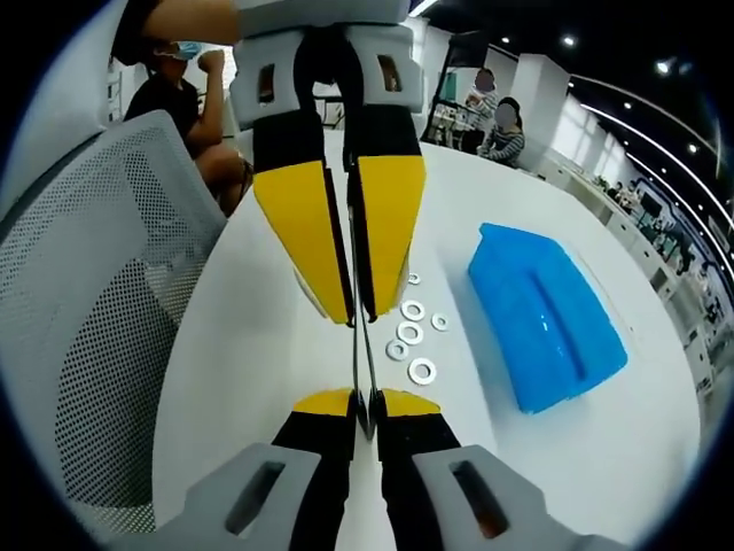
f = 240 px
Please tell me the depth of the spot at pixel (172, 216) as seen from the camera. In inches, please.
6.9 in, roughly.
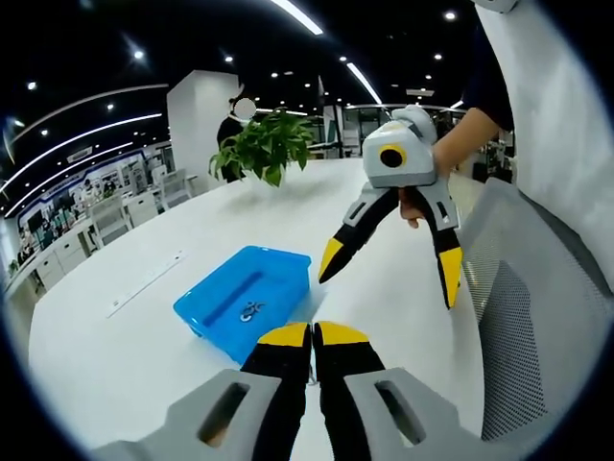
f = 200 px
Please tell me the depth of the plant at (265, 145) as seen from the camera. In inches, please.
23.1 in, roughly.
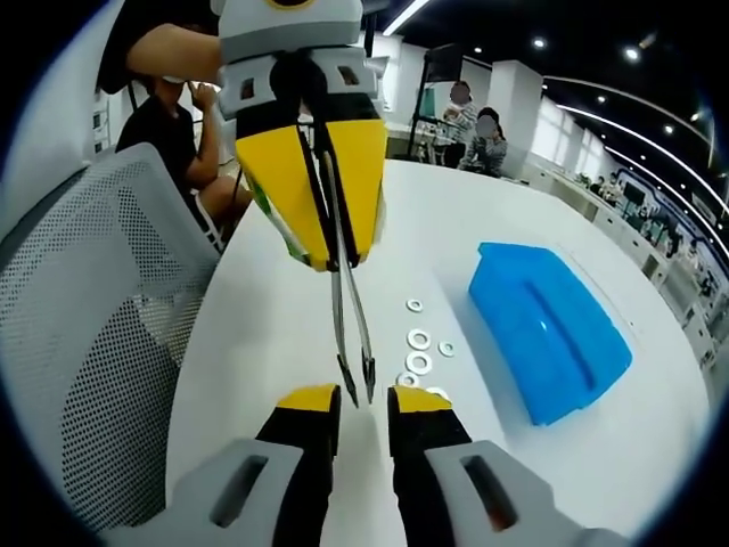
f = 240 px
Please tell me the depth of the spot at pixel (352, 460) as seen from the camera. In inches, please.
4.1 in, roughly.
